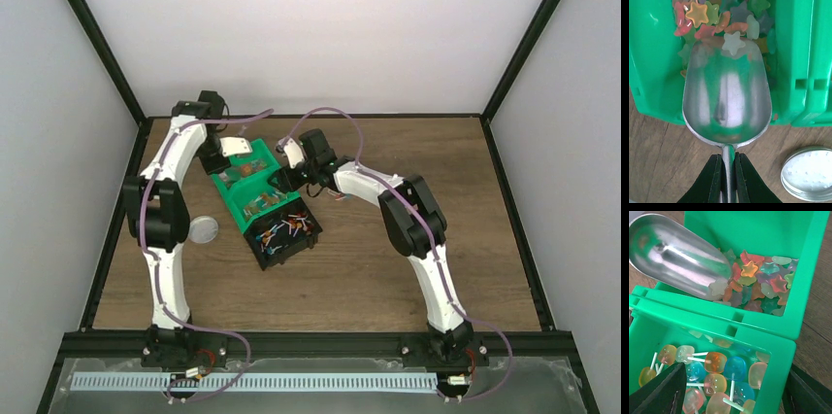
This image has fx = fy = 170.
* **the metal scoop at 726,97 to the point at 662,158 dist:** 194 mm.
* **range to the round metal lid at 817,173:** 216 mm.
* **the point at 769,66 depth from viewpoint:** 168 mm.
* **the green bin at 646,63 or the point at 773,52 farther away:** The point at 773,52.
